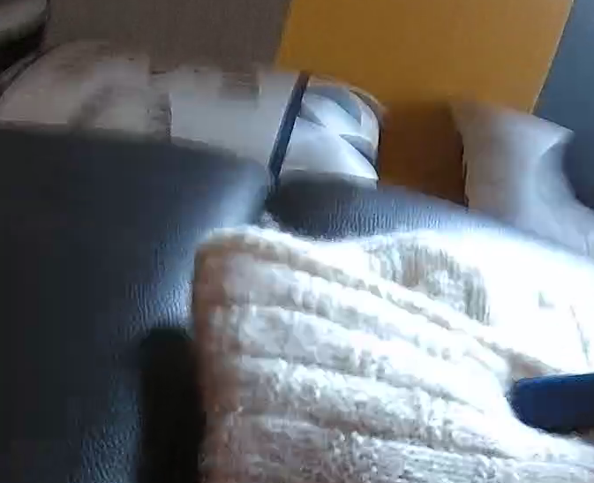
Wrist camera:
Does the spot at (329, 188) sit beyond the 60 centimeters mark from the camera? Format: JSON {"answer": false}
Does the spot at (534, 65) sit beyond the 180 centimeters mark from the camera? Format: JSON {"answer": false}
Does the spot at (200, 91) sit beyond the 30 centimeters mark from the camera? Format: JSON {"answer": true}
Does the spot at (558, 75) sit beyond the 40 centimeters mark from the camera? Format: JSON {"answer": true}
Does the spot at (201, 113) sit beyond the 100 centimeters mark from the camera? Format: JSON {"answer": false}
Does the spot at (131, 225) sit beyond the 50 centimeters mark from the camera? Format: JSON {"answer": false}
